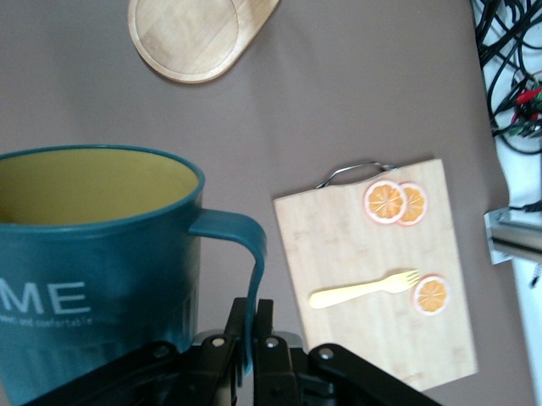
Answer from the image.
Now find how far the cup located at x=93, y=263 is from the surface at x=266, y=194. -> About 34.6 cm
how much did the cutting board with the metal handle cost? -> can't tell from the photo
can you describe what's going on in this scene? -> a black gripper is over a grey-brown tabletop, with a big teal mug that's yellow inside on the left. to the right is a light wooden board with a metal handle, holding a pale yellow fork and three orange slices. part of a rounded wooden piece shows at the top, and there's a tangle of dark cables off the table at the top right.
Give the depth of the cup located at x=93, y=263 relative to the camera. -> About 9.2 cm
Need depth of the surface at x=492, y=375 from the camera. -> About 51.2 cm
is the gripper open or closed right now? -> it looks closed
